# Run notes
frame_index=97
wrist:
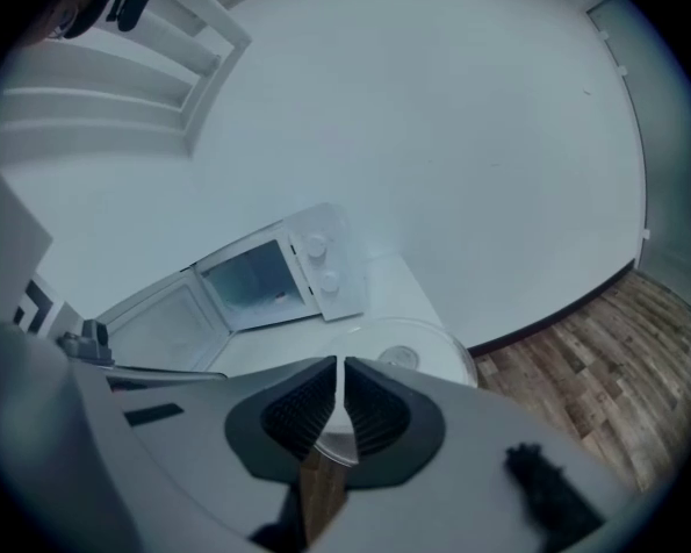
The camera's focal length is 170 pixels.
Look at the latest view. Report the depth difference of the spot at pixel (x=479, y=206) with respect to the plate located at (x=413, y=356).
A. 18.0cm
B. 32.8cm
B
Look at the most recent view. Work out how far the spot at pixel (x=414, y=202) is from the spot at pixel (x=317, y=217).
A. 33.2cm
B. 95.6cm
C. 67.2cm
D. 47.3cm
D
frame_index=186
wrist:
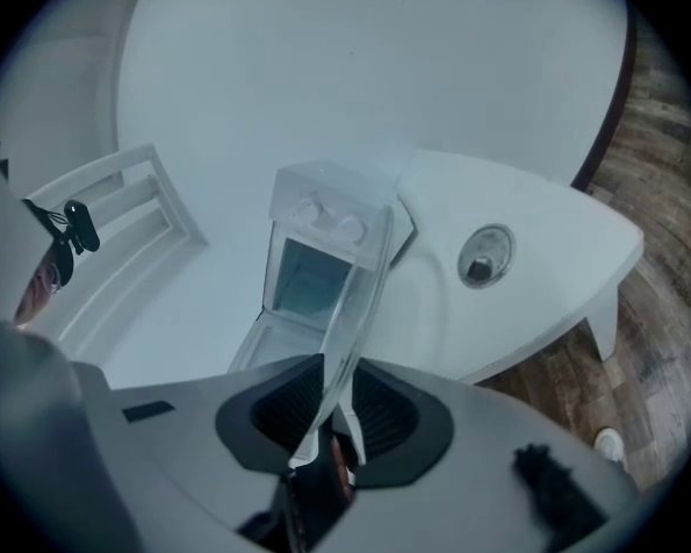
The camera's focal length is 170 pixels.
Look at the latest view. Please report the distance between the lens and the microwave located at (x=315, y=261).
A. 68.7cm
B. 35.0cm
A
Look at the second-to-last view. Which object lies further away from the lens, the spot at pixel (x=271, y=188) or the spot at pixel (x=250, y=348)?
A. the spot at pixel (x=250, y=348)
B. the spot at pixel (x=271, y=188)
B
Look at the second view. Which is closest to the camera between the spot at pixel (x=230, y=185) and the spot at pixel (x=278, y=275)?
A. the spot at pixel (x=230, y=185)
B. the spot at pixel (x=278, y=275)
B
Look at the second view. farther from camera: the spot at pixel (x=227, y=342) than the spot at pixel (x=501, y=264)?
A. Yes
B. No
A
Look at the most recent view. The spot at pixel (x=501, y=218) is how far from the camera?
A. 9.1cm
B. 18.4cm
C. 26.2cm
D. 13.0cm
D
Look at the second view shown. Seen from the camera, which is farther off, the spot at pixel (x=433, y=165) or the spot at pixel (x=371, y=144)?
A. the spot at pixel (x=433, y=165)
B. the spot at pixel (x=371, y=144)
B
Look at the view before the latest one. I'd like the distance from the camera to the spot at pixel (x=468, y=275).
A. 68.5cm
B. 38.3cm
A
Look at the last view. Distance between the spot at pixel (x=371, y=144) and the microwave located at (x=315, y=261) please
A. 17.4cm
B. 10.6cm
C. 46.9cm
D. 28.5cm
C
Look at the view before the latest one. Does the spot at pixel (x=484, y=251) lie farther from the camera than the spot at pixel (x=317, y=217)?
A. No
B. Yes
B
